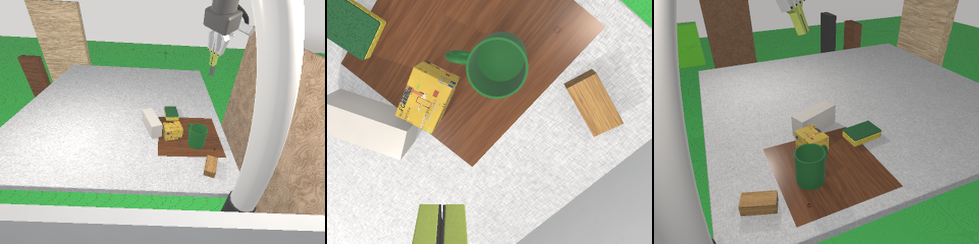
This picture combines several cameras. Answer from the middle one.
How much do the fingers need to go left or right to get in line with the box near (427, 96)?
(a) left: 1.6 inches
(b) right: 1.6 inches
a
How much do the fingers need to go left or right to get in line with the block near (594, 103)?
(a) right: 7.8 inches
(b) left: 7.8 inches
a
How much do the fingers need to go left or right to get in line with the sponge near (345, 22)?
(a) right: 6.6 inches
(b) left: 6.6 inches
b
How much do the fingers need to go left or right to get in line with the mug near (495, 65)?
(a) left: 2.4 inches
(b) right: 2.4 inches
b
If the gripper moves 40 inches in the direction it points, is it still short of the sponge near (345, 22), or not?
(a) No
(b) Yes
a
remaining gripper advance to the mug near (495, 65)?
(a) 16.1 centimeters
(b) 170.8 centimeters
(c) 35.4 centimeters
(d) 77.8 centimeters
c
